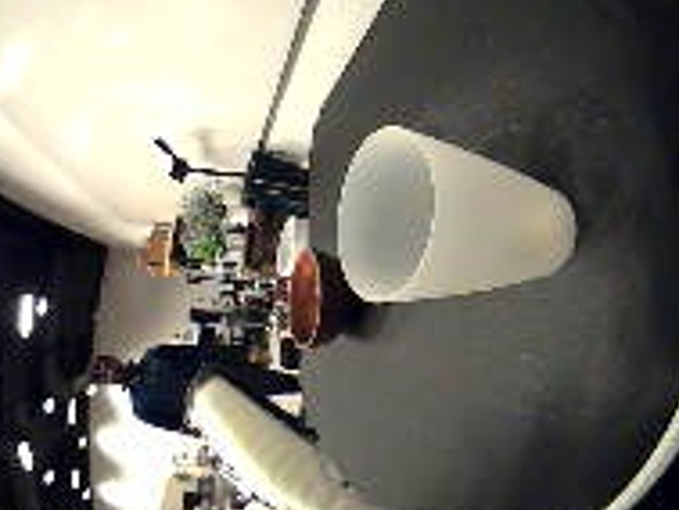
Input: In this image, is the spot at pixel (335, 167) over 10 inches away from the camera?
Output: Yes
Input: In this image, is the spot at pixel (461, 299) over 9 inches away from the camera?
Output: Yes
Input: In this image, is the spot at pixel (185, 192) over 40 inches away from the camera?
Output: Yes
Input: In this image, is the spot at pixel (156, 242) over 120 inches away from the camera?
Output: No
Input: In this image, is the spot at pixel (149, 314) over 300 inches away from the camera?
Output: No
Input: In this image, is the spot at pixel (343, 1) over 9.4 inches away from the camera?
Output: Yes
